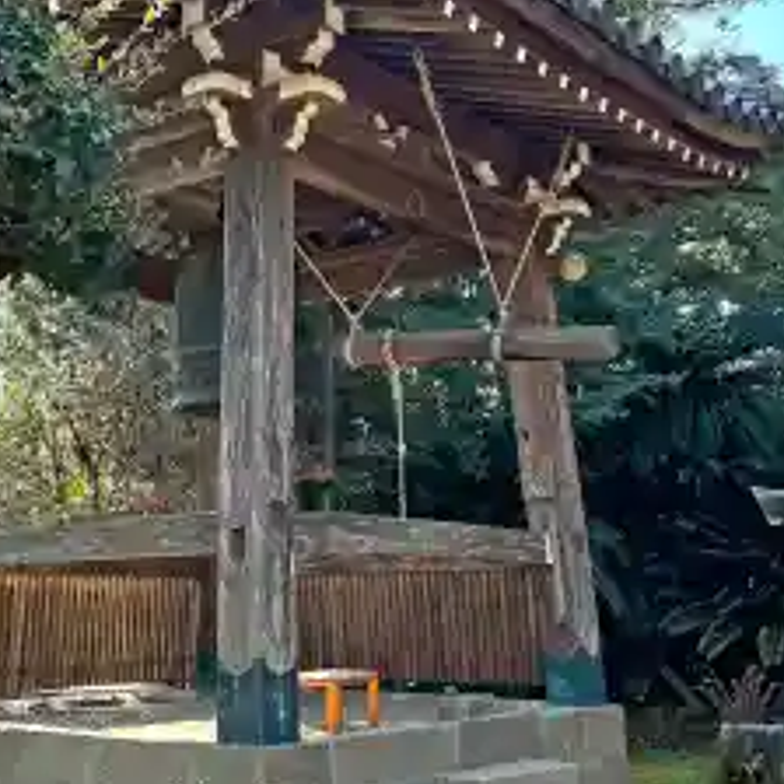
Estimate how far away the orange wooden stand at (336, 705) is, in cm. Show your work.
Edges: (298, 684), (382, 684)
Real size ≈ 33.1 cm
Size in the image = 382 - 298 = 84 px
Focal length ≈ 1290 px
Distance = focal length * real size / size in the image = 1290 * 33.1 / 84 = 508.3 cm
